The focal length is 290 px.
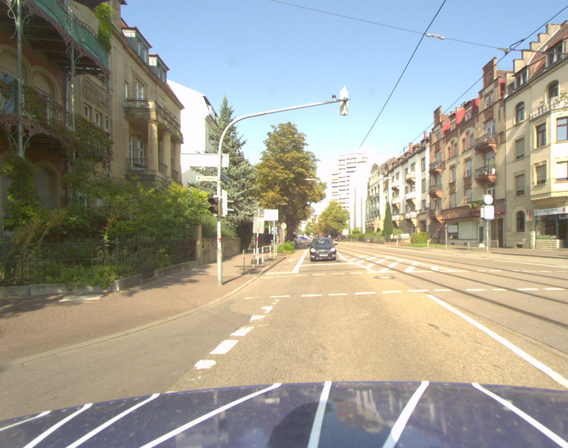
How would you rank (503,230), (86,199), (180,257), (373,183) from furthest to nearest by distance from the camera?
1. (373,183)
2. (503,230)
3. (86,199)
4. (180,257)

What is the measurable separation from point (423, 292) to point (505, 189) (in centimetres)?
2675

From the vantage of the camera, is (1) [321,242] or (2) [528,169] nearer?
(1) [321,242]

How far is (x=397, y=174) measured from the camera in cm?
5728

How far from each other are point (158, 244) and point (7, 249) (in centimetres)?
466

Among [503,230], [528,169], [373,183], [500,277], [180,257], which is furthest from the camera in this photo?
[373,183]

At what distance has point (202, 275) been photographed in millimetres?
12360

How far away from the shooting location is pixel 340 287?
29.4 feet

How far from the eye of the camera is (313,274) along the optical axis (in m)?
12.1

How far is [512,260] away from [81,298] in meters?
22.9

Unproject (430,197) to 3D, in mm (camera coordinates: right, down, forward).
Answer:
(23369, -4147, 42481)

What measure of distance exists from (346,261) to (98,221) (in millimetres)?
12718

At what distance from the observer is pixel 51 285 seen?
795 cm

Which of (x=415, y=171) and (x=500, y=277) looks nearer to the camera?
(x=500, y=277)

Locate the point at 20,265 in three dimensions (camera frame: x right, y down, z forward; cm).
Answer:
(-737, 124, 949)

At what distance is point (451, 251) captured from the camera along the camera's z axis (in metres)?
26.5

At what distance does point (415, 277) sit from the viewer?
10030 millimetres

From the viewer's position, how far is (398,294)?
7.33 m

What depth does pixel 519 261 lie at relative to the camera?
54.7 feet

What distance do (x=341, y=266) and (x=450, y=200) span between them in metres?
29.4

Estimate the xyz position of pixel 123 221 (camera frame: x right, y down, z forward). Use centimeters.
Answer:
(-673, -4, 1371)

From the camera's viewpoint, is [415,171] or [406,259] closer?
[406,259]

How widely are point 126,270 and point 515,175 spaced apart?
31741 mm
